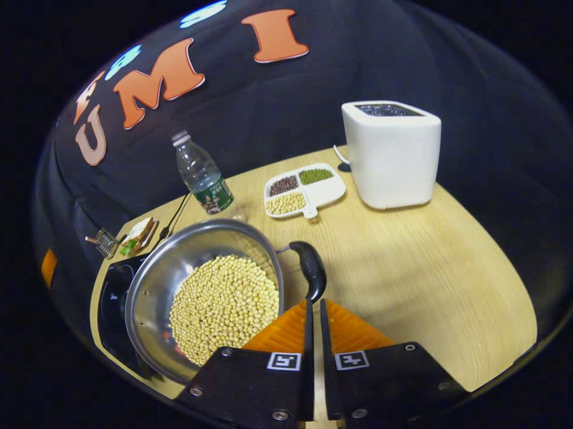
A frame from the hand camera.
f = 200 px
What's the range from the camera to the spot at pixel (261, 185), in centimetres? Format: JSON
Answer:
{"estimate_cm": 46.3}
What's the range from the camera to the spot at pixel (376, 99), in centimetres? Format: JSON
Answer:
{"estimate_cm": 44.2}
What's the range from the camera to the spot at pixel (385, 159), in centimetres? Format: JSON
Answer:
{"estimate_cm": 20.9}
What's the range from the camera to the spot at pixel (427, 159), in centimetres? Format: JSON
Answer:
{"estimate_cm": 18.9}
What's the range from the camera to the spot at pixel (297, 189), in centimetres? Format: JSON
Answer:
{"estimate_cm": 36.6}
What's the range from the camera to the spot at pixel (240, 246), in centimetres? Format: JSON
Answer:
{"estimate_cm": 27.7}
